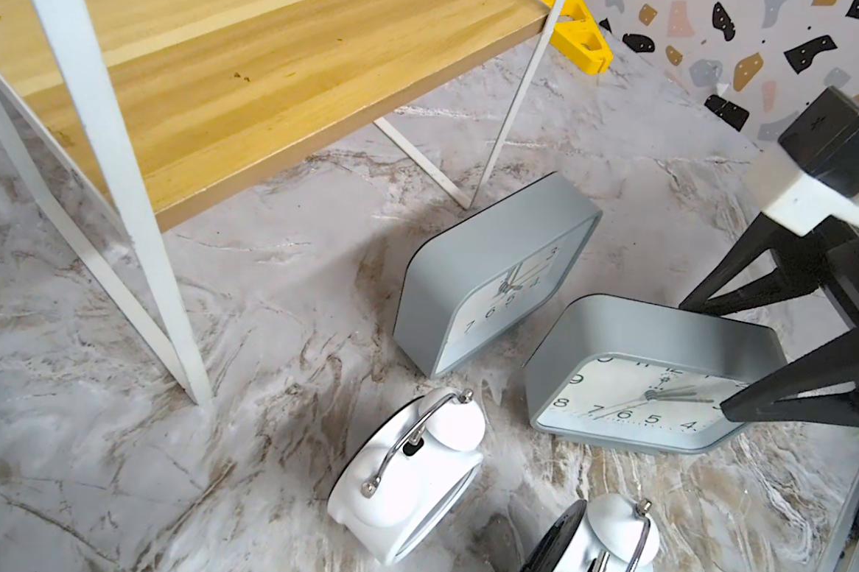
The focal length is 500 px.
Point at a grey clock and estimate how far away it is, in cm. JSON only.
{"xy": [491, 266], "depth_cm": 29.1}
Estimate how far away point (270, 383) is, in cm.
34.2
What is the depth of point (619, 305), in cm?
29.5
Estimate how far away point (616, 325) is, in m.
0.288
